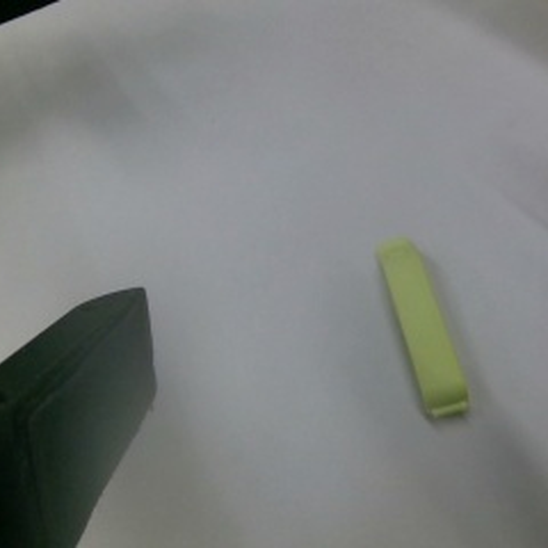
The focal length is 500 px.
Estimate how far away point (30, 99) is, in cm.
29.5
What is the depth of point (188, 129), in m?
0.250
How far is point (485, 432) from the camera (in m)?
0.143
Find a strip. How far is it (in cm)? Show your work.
Position in the image: (421, 327)
Opposite edges: (399, 335), (445, 321)
Span in the image = √((445 − 399)² + (335 − 321)²) = 48 px
True span ≈ 1.5 cm
Distance = focal length × true span / span in the image = 500 × 1.5 / 48 = 15.6 cm
